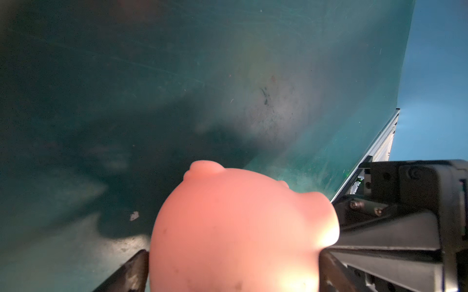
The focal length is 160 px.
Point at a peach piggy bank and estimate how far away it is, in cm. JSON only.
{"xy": [241, 233], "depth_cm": 7.5}
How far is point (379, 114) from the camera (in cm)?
39.0
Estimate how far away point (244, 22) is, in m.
0.13
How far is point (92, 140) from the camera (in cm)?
9.2
